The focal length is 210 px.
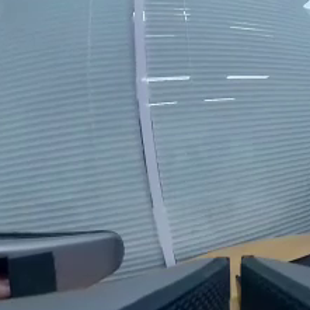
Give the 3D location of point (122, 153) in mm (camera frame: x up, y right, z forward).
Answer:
(4, -102, 703)

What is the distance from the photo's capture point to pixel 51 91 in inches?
27.88

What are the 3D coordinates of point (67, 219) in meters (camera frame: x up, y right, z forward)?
(-0.201, -0.286, 0.700)

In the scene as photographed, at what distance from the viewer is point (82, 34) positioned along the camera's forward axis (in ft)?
2.33

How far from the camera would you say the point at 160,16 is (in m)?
0.70

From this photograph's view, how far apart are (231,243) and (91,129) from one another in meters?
0.61

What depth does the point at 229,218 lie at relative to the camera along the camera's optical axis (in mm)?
701

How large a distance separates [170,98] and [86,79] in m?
0.28

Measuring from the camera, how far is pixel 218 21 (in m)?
0.70

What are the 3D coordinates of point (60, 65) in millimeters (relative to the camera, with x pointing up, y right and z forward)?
(290, -325, 709)

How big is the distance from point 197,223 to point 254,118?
16.95 inches

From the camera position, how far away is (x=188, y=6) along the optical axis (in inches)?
27.77

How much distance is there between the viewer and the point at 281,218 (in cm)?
70.0

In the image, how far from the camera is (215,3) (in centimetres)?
70.5

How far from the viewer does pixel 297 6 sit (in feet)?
2.31

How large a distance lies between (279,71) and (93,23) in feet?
2.35

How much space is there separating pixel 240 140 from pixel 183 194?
27.4cm

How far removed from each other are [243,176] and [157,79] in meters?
0.45
